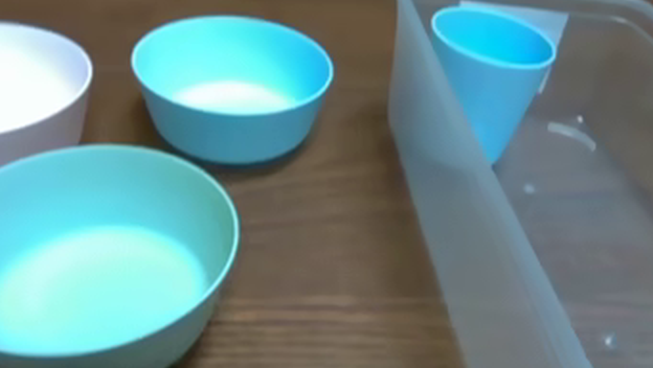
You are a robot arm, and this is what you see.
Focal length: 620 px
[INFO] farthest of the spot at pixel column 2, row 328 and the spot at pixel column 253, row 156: The spot at pixel column 253, row 156.
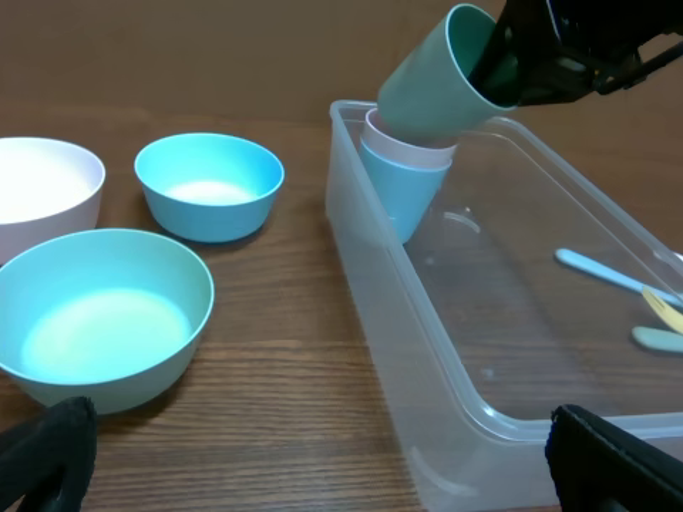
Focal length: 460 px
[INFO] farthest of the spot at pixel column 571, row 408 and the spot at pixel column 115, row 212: The spot at pixel column 115, row 212.
